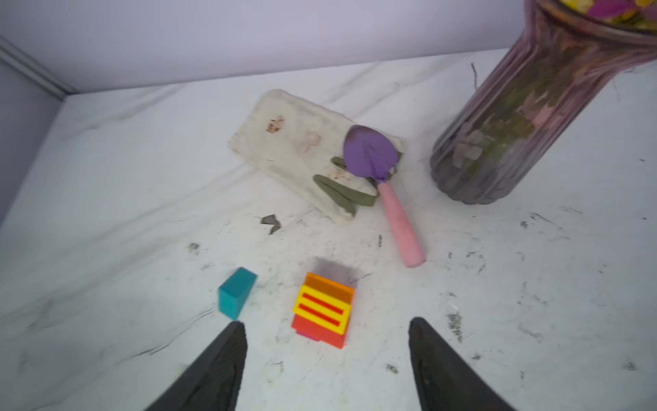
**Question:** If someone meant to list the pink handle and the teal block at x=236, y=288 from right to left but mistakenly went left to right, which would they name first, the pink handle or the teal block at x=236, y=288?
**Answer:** the teal block

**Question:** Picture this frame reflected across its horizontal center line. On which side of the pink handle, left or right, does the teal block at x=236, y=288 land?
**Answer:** left

